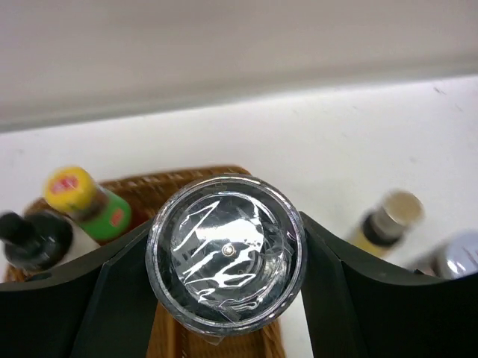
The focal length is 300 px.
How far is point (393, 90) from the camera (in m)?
0.459
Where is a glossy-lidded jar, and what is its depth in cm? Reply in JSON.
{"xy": [226, 251], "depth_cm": 12.0}
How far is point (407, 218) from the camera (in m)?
0.213
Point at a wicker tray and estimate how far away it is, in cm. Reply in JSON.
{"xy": [172, 341], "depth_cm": 27.6}
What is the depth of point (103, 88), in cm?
48.2
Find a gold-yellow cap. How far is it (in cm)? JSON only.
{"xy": [70, 189], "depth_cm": 20.1}
